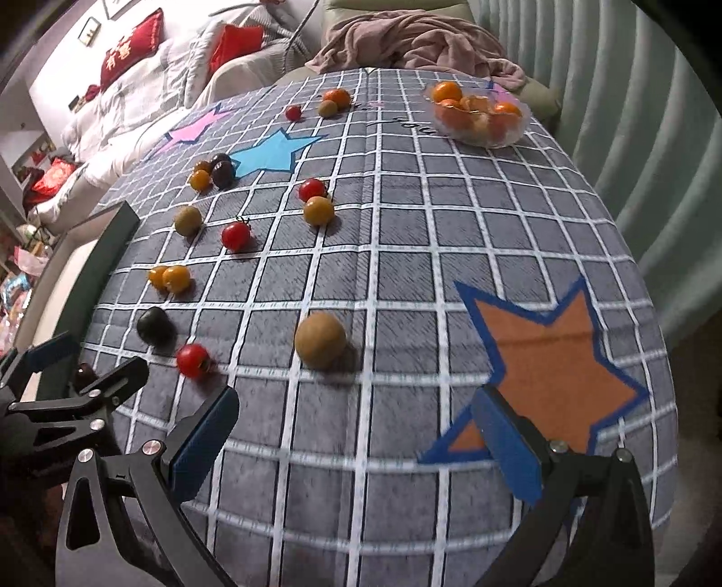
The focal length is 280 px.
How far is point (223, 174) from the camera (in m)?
0.234
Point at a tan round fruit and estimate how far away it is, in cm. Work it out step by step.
Position in the image: (319, 341)
Edges: (300, 357), (339, 321)
Span in pixels = sqrt((339 - 300)^2 + (357 - 321)^2) = 53 px
Physical span: about 2.6 cm
Distance = focal length * physical span / span in pixels = 280 * 2.6 / 53 = 13.7 cm
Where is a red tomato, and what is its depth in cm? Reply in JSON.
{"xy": [312, 188], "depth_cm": 19.9}
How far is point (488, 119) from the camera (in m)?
0.200
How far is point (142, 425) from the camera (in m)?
0.132
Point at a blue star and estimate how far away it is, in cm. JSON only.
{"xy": [274, 151], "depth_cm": 26.9}
